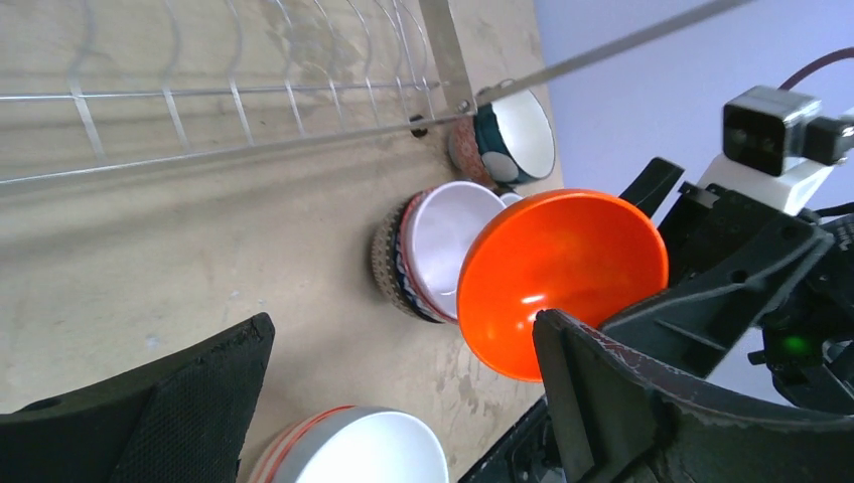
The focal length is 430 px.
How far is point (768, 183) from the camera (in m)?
0.254
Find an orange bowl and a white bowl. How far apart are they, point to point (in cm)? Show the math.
Orange bowl: pixel (567, 254), depth ~ 23.4 cm
White bowl: pixel (357, 445), depth ~ 24.4 cm
Offset in the image plane ~ 15.9 cm
Depth offset = 24.4 - 23.4 = 1.0 cm
Distance = sqrt(offset in the image plane**2 + depth offset**2) = sqrt(15.9**2 + 1.0**2) = 15.9 cm
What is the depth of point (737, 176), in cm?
27.1
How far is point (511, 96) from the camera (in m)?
0.454
